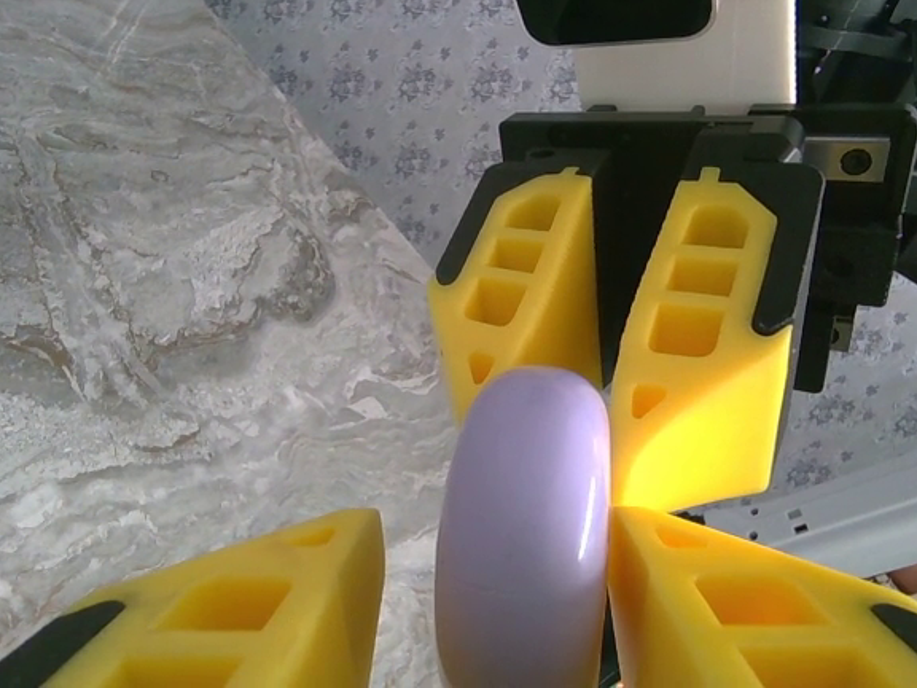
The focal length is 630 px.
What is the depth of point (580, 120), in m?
0.149
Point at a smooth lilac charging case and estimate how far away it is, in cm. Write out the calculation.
Pixel: (521, 556)
Edge pixels: (442, 525), (607, 531)
Span in the image = √((607 − 442)² + (531 − 525)²) = 165 px
Real span ≈ 2.1 cm
Distance = focal length × real span / span in the image = 630 × 2.1 / 165 = 8.0 cm
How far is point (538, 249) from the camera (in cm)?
12.5
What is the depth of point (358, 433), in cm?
46.6
